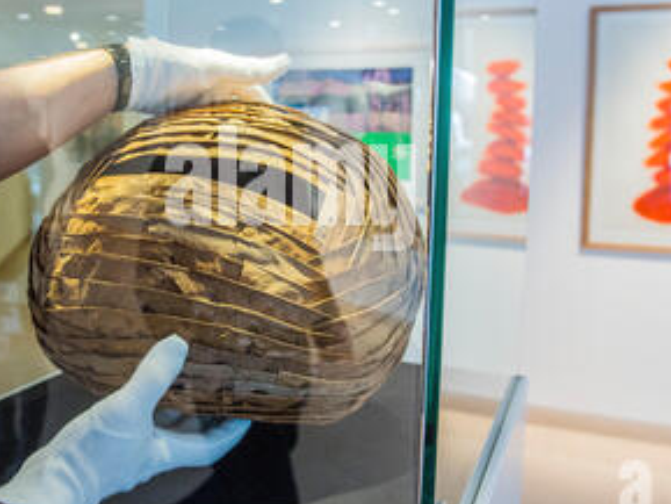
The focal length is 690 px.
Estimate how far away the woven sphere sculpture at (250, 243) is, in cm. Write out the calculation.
Endpoints: (29, 263), (424, 263)
Physical size ≈ 26.1 cm
Size in pixels = 424 − 29 = 395 px
Depth = focal length × physical size / size in pixels = 690 × 26.1 / 395 = 45.6 cm
